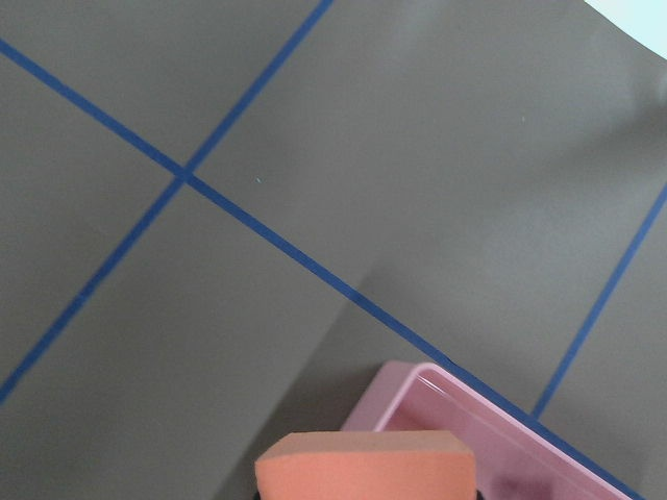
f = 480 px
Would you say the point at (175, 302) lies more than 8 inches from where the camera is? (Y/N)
Y
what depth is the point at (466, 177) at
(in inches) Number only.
18.3
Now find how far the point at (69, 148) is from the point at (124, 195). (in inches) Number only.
2.4
